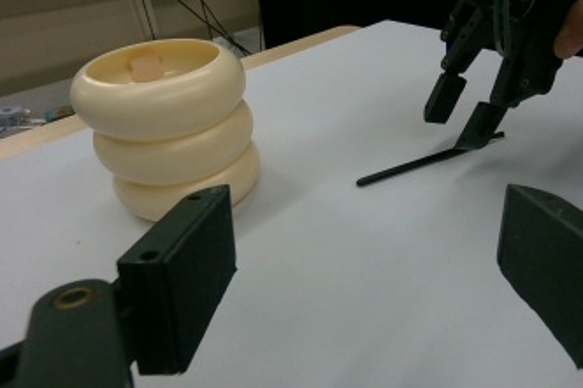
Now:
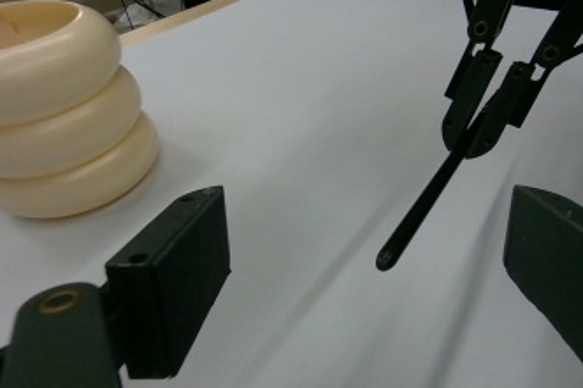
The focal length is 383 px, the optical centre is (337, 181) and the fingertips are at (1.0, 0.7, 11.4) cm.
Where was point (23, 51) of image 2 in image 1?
[173, 83]
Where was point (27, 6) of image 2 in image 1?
[173, 43]
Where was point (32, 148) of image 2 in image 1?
[166, 161]
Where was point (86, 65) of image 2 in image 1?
[220, 97]
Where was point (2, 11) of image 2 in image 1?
[155, 46]
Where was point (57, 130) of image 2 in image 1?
[184, 149]
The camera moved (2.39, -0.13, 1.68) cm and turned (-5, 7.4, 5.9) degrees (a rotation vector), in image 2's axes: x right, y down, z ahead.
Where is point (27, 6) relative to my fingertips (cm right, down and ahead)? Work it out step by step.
In image 1: (173, 43)
Lens distortion: small
Corrected for the turn = (173, 43) rotated by (5, -7.4, -5.9) degrees = (86, 15)
Parallax in x = 86 − 27 = 59 px
Pixels from centre = 86 − 337 = -251 px
Depth = (focal length × move right − pixels from centre × move ahead) ÷ parallax = (383 × 2.39 − (-251) × 1.68) ÷ 59 = (915.37 − (-421.68)) ÷ 59 = 1337.05 ÷ 59 = 22.7 cm
Right of the camera ≈ -18.6 cm
Down from the camera ≈ -10.5 cm
From the fingertips = (right, down, depth) − fingertips = (-18.6, -10.5, 22.7) − (1.0, 0.7, 11.4) = (-19.6, -11.2, 11.3) cm
If I closed now, would that point be between the fingertips? no
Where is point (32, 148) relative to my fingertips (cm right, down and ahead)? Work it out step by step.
In image 1: (166, 161)
Lens distortion: small
Corrected for the turn = (166, 161) rotated by (5, -7.4, -5.9) degrees = (98, 146)
Parallax in x = 98 − 32 = 66 px
Pixels from centre = 98 − 337 = -239 px
Depth = (focal length × move right − pixels from centre × move ahead) ÷ parallax = (383 × 2.39 − (-239) × 1.68) ÷ 66 = (915.37 − (-401.52)) ÷ 66 = 1316.89 ÷ 66 = 20.0 cm
Right of the camera ≈ -16.1 cm
Down from the camera ≈ -1.7 cm
From the fingertips = (right, down, depth) − fingertips = (-16.1, -1.7, 20.0) − (1.0, 0.7, 11.4) = (-17.1, -2.4, 8.6) cm
If I closed now, would that point be between the fingertips? no
